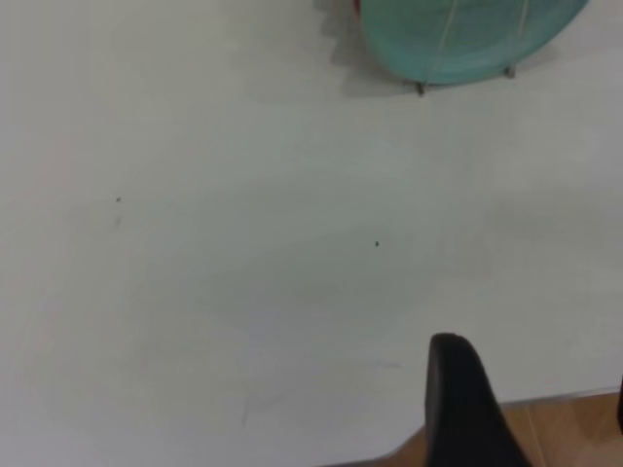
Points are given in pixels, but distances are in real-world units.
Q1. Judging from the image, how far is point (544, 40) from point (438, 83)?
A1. 9.6 centimetres

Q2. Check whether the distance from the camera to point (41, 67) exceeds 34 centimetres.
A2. yes

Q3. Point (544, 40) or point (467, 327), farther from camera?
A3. point (544, 40)

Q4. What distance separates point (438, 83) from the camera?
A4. 53.1 centimetres

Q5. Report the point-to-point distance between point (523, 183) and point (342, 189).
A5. 14.7 centimetres

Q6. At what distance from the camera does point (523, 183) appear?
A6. 48.7 centimetres

